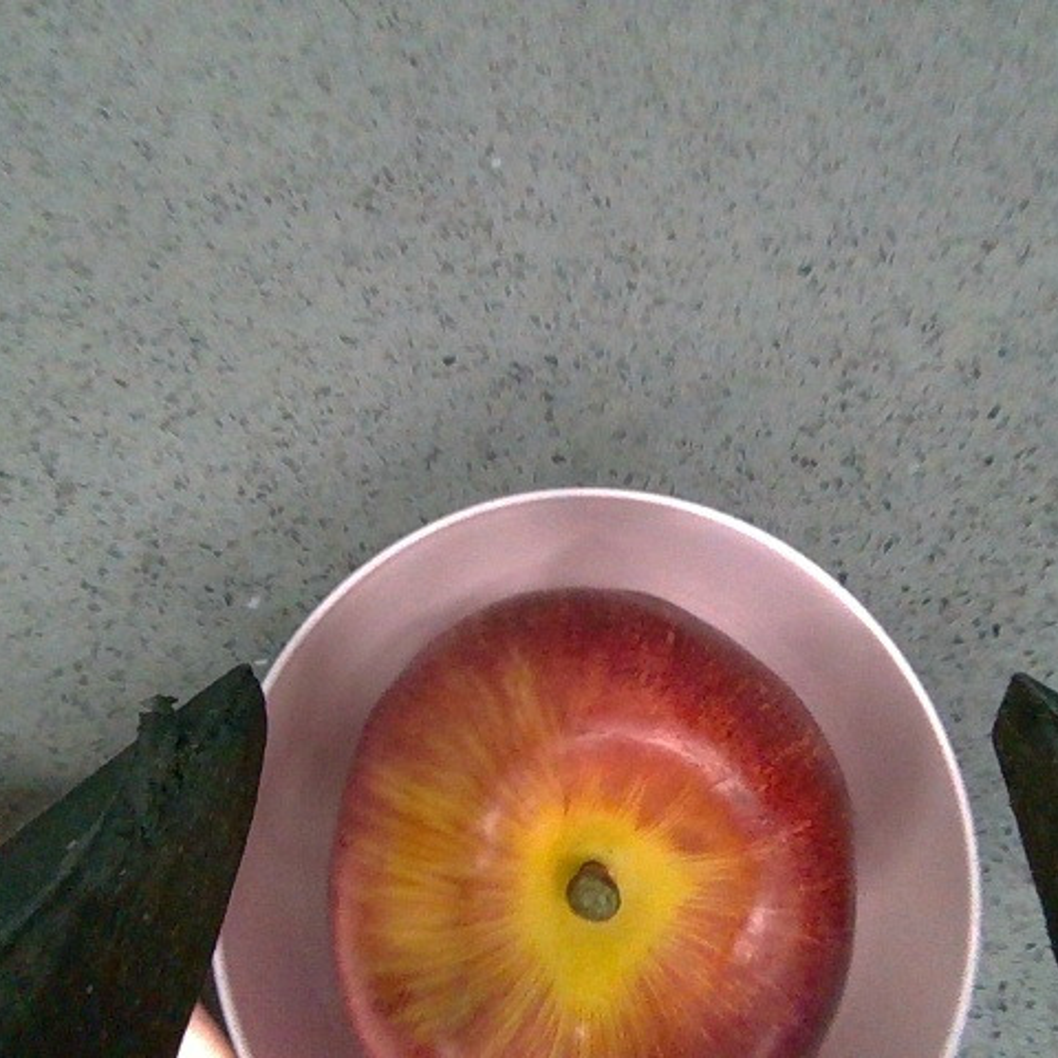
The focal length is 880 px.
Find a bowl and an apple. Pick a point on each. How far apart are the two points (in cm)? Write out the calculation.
Bowl: pixel (567, 538), depth ≈ 15.9 cm
Apple: pixel (591, 860), depth ≈ 10.6 cm
Offset across the image ≈ 3.9 cm
Depth offset = 15.9 − 10.6 = 5.3 cm
Distance = √(offset across the image² + depth offset²) = √(3.9² + 5.3²) = 6.6 cm
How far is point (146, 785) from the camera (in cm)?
7.7
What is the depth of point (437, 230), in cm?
22.3
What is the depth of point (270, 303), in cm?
21.4
